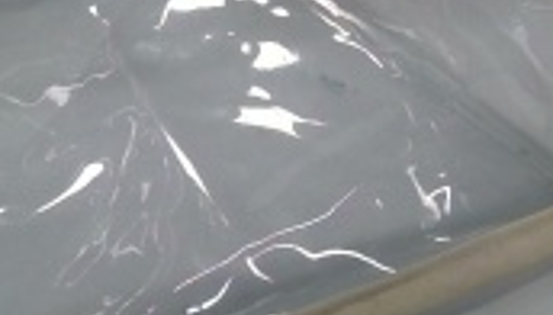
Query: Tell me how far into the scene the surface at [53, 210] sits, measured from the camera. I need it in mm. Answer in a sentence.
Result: The surface at [53, 210] sits about 204 mm away.
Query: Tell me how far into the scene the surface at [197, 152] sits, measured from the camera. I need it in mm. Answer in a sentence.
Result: The surface at [197, 152] sits about 228 mm away.
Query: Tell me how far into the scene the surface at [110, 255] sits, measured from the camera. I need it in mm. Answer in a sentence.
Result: The surface at [110, 255] sits about 192 mm away.
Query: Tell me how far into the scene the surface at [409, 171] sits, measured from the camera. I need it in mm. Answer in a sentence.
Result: The surface at [409, 171] sits about 226 mm away.
